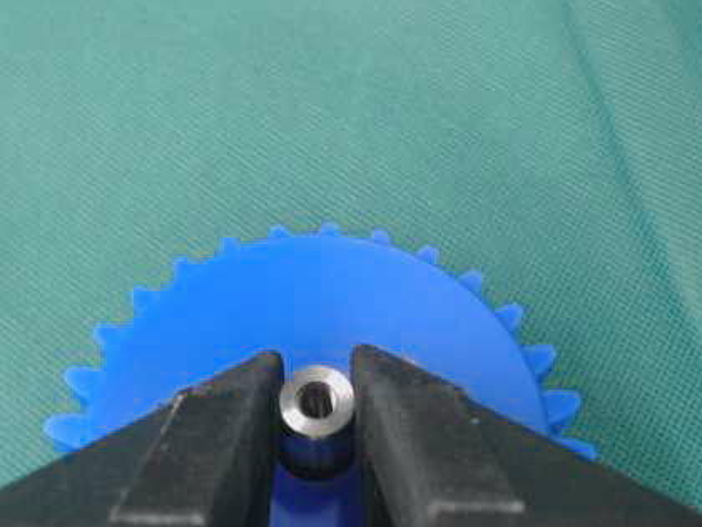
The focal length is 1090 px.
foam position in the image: Foam not visible
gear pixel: (321, 320)
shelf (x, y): Not visible
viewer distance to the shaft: 0.163 m
